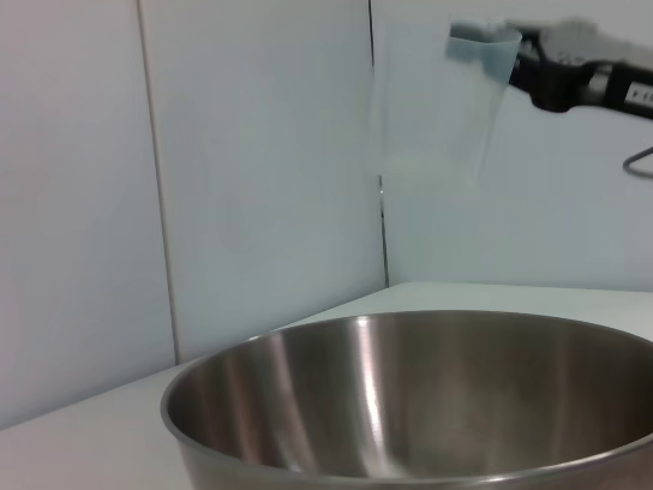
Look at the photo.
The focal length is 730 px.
[request] How far is the spot at (306, 61) from the bowl at pixel (437, 446)? Reply in plain English.
[reply] A string stretched from the spot at (306, 61) to the bowl at pixel (437, 446) would measure 56.7 cm.
[request] If I drew a straight line from the spot at (64, 36) to the spot at (606, 292), how long would it be? Reply in plain English.
[reply] The spot at (606, 292) lies at a distance from the spot at (64, 36) of about 62.4 cm.
[request] Give me the depth of the spot at (426, 321). Reply in plain English.
[reply] The image puts the spot at (426, 321) at a depth of 39.8 cm.
[request] Is the spot at (7, 35) nearer the camera than the bowl at pixel (437, 446) is? (yes/no)
[reply] no
[request] Which is the far one, the spot at (346, 443) or the spot at (606, 292)? Reply in plain English.
[reply] Of the spot at (346, 443) and the spot at (606, 292), the one farther from the camera is the spot at (606, 292).
[request] Tell me if the spot at (64, 36) is farther away than the spot at (306, 61). (yes/no)
[reply] no
[request] i need the depth for the spot at (378, 227)
Reply in plain English.
[reply] The distance from the camera to the spot at (378, 227) is 98.7 cm.
[request] What's the as-the-crow-flies distance from the spot at (378, 227) to the spot at (346, 443)? Reply in plain English.
[reply] The spot at (378, 227) and the spot at (346, 443) sit about 62.1 cm from each other.
